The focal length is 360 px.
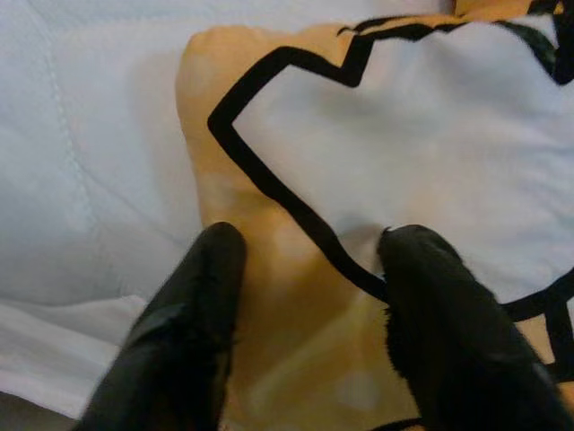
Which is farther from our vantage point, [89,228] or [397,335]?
[89,228]

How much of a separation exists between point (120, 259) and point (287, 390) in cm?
6.6

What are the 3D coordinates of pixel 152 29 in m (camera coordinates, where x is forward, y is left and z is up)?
(0.111, 0.041, 0.056)

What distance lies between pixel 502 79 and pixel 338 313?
0.252ft

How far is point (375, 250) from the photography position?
0.103 meters

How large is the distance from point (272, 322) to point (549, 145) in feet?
0.296

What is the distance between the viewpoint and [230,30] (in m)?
0.099

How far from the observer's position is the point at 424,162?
104 mm

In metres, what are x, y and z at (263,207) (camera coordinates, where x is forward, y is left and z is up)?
(0.103, 0.006, 0.001)

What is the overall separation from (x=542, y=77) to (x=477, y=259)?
51 millimetres

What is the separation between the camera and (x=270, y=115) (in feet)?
0.315

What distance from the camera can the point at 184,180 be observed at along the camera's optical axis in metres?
0.109

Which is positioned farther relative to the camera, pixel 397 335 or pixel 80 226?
pixel 80 226

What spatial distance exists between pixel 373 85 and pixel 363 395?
0.088 metres

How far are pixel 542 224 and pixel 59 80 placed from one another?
14.6 cm

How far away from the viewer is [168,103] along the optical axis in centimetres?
10.8

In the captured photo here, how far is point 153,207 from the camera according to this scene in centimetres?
11.0

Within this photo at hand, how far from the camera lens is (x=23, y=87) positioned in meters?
0.102

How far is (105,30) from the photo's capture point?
0.108m

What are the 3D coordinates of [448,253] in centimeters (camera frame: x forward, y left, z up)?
(8.5, -3.8, -1.0)
